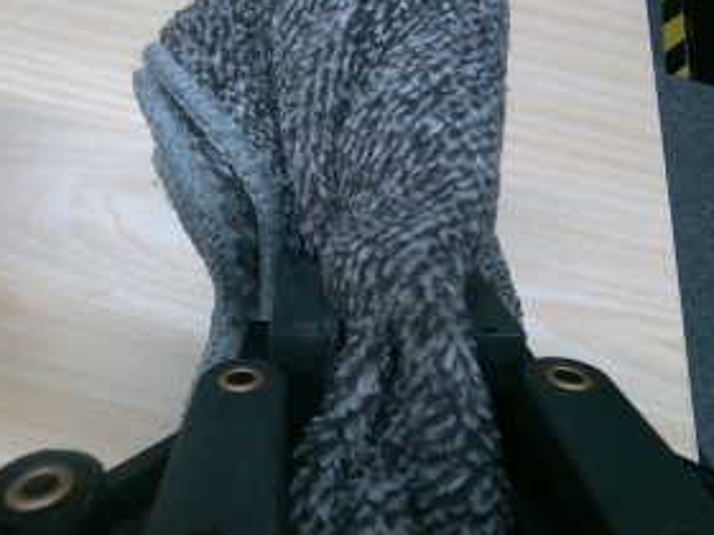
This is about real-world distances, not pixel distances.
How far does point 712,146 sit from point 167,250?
4.077ft

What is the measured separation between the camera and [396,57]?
0.092m

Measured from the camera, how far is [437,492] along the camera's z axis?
0.068 metres

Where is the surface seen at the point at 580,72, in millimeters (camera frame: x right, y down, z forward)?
(103, -91, 261)

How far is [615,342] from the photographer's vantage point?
0.201 m

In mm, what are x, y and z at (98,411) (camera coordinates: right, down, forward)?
(-79, 44, 164)

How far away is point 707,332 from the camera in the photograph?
3.110ft

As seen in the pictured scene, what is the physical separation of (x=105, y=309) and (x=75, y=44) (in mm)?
125

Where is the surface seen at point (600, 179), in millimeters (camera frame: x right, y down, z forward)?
(100, -36, 233)

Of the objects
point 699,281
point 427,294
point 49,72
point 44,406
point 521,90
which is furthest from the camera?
point 699,281

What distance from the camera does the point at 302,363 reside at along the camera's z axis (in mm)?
76

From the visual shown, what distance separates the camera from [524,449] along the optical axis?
71mm

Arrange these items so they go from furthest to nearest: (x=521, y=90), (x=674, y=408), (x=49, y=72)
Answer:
(x=521, y=90) → (x=49, y=72) → (x=674, y=408)

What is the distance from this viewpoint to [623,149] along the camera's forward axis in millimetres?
243

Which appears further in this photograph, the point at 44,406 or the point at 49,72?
the point at 49,72

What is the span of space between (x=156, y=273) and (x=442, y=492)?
0.476 feet

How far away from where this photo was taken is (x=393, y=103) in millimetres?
88

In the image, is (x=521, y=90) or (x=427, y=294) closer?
(x=427, y=294)

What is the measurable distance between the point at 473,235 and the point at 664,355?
154mm

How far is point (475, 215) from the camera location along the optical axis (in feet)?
0.272

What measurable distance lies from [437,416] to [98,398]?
0.134 meters

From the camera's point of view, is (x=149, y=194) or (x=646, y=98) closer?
(x=149, y=194)

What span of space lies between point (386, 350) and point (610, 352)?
15.2cm
